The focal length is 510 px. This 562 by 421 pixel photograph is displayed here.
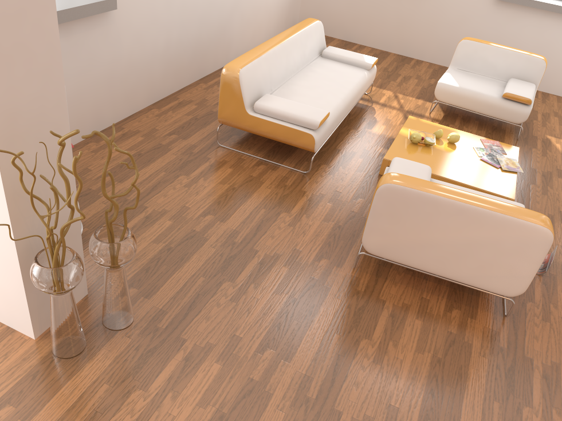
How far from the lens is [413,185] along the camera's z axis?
2.65 metres

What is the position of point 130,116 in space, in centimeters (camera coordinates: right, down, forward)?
(-127, -79, 429)

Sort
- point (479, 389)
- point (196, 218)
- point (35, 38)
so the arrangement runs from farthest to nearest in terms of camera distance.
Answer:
1. point (196, 218)
2. point (479, 389)
3. point (35, 38)

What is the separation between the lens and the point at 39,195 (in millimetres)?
2044

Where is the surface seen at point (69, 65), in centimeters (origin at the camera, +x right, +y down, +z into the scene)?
(-145, -100, 348)

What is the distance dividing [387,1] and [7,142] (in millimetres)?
5911

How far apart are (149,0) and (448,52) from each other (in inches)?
164

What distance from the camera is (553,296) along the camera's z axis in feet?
10.2

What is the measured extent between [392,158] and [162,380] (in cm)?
252

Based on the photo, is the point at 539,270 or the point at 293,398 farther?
the point at 539,270

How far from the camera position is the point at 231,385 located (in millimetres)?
2276

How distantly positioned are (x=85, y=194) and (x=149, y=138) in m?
0.91

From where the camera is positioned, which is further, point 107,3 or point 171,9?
point 171,9

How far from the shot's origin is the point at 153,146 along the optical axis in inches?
155

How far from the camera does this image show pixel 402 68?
6385 millimetres

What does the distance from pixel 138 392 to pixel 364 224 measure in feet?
6.12

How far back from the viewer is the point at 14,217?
1.96 m

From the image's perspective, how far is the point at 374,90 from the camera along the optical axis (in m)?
5.63

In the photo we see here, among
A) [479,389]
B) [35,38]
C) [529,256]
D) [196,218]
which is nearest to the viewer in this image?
[35,38]

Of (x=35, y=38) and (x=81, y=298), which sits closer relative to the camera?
(x=35, y=38)

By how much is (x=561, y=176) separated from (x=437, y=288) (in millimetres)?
2256

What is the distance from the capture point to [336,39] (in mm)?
7084

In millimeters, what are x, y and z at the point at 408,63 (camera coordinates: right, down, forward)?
(1661, -1919, 6620)
